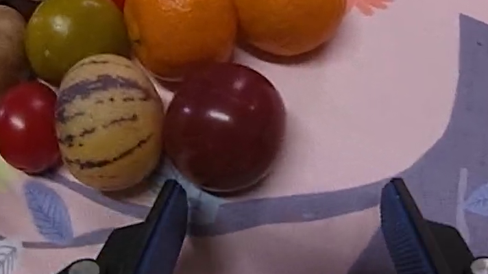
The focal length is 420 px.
A grasp on the dark red fruit @ (224, 115) requires a jaw opening of about three centimetres.
In the real scene, the dark red fruit @ (224, 115) and the striped fruit @ (106, 109) are separated by three centimetres, point to point.
